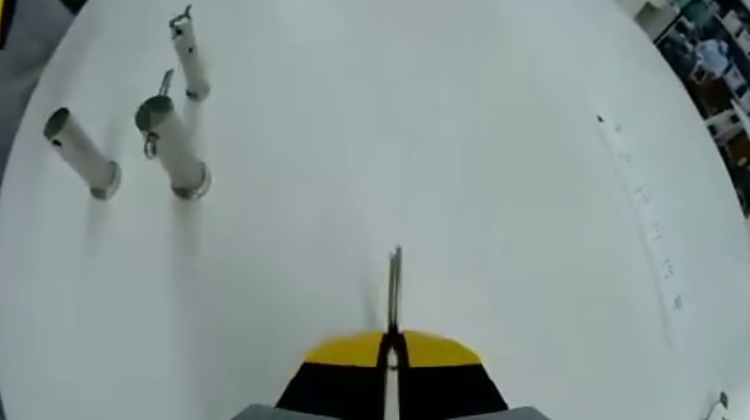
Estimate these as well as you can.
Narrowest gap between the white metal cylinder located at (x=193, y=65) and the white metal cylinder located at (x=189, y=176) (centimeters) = 5.3
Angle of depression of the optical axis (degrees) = 65
